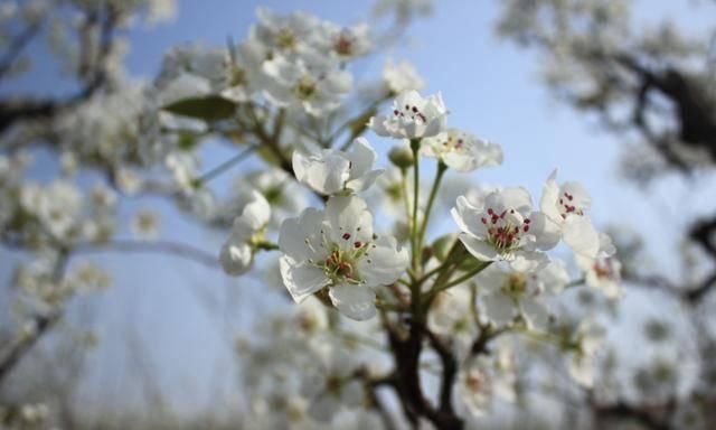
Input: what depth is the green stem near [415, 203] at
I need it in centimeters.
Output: Approximately 19.2 cm.
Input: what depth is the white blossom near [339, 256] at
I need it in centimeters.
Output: Approximately 18.4 cm.
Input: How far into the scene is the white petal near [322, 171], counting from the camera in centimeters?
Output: Approximately 17.1 cm.
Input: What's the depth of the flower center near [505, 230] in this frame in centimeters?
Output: Approximately 17.8 cm.
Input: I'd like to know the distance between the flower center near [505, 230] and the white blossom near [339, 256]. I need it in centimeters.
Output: Approximately 4.4 cm.
